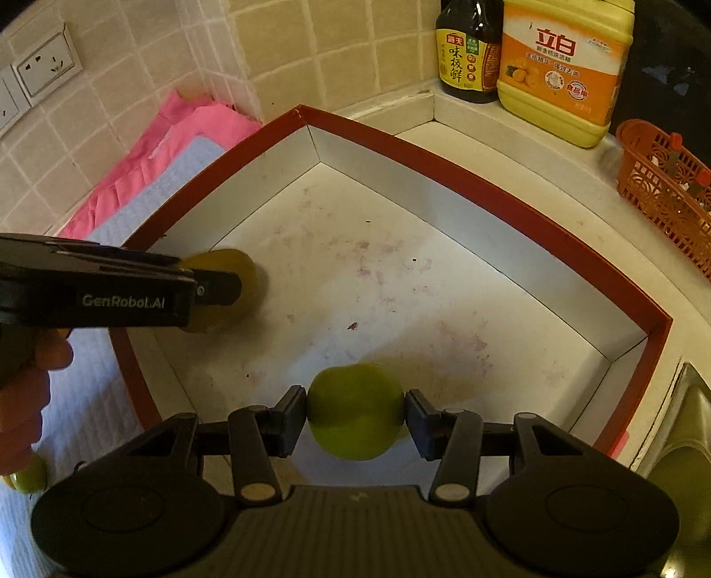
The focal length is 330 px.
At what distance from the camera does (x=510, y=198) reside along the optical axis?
0.509 feet

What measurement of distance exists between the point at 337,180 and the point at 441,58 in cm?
24.9

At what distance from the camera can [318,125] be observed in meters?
0.244

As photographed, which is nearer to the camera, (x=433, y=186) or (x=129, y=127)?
(x=433, y=186)

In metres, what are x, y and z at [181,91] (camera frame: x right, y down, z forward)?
(-0.254, -0.309, 0.343)

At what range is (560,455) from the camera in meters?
0.067

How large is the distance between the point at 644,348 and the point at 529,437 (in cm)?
11.5

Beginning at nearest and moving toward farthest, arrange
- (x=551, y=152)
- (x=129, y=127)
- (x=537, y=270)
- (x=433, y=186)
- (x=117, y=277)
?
(x=117, y=277) → (x=537, y=270) → (x=433, y=186) → (x=551, y=152) → (x=129, y=127)

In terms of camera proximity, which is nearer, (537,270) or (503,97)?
(537,270)

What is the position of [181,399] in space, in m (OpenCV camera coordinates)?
(-0.122, 0.061, 0.198)

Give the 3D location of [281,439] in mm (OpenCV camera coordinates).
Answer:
(-24, 39, 94)

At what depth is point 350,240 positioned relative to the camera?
0.809ft

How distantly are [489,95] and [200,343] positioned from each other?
1.415 feet

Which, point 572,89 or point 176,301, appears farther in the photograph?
point 572,89

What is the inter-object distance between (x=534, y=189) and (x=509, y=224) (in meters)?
0.212

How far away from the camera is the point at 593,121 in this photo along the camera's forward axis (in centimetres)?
25.2

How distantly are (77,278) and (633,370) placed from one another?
0.236m

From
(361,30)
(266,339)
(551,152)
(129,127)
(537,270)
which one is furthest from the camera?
(129,127)

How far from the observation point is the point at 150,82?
0.999 feet

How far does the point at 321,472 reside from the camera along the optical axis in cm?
17.2

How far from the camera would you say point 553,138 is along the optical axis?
1.005 ft

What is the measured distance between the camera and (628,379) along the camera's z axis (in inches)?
4.79

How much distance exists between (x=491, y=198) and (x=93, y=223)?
47.0 centimetres
